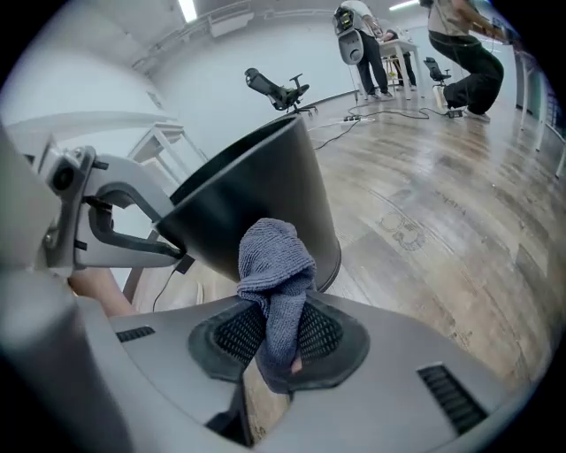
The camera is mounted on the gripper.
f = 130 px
Q1. What's the camera's distance to the spot at (384, 244)? No need to be exact.
A1. approx. 23 centimeters

Q2. Checking: how far is the spot at (306, 183) from my camera right now? No need to be exact.
A2. approx. 11 centimeters

Q3. What's the distance to the spot at (344, 154) from the camera position? No need to be exact.
A3. approx. 52 centimeters

